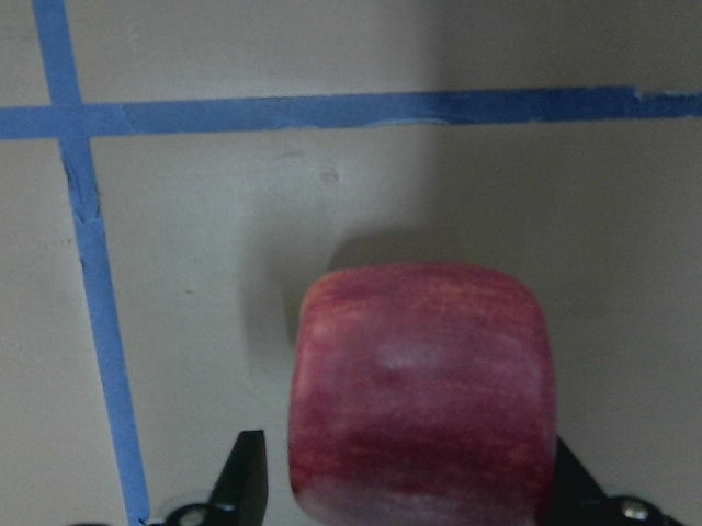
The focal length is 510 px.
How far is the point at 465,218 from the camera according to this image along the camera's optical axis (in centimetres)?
16.9

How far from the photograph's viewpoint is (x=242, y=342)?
0.183 metres

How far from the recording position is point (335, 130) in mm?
161

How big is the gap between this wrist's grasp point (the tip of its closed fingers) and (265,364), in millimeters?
55

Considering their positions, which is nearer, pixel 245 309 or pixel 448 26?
pixel 448 26

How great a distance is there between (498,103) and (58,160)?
0.142 metres

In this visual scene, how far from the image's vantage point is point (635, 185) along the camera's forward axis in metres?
0.165

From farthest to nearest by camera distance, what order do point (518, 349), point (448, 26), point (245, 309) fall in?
point (245, 309)
point (448, 26)
point (518, 349)

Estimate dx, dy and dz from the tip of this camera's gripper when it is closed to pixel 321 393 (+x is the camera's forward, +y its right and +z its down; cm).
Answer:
(-3.2, -2.0, -2.5)

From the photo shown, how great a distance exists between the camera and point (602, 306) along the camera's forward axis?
177 mm

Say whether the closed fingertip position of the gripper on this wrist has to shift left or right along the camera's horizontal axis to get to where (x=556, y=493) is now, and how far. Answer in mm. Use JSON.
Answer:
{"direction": "right", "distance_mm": 37}

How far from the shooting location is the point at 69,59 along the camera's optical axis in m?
0.156

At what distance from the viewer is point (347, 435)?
129 millimetres

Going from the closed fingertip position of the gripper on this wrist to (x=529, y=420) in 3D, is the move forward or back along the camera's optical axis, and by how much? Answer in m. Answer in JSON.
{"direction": "back", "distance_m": 0.036}

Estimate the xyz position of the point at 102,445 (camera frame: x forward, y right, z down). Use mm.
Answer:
(197, -98, 71)

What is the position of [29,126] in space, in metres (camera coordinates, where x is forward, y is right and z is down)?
(0.162, -0.105, -0.044)

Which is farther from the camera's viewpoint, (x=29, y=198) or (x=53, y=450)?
(x=53, y=450)

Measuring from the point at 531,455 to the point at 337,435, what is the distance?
0.158 feet

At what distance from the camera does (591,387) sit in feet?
0.611

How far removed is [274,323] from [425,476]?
0.250 ft

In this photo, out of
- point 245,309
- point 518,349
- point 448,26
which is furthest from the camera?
point 245,309

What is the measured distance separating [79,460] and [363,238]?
5.65 inches

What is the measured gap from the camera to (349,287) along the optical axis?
0.136 meters

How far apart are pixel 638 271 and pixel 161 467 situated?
19.1 centimetres

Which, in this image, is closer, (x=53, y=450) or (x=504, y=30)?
(x=504, y=30)

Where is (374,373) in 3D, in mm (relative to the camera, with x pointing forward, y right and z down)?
(127, 5, 28)

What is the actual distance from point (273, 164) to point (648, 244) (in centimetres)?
12.8
